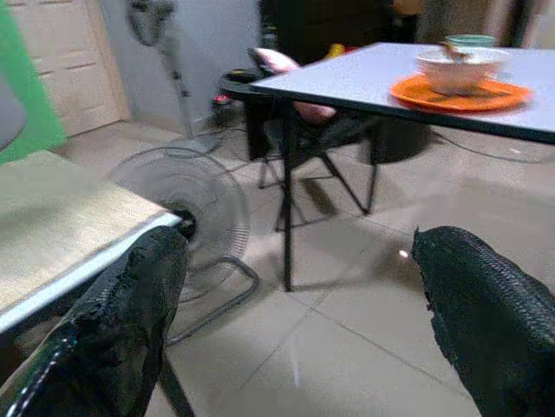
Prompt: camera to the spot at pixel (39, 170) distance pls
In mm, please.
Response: 527

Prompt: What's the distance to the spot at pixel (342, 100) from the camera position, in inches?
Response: 27.6

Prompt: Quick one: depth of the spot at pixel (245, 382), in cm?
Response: 92.8

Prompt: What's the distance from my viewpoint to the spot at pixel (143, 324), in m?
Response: 0.069

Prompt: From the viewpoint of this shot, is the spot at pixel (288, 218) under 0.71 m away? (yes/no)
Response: no

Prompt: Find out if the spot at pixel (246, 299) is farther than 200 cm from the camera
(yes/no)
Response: no

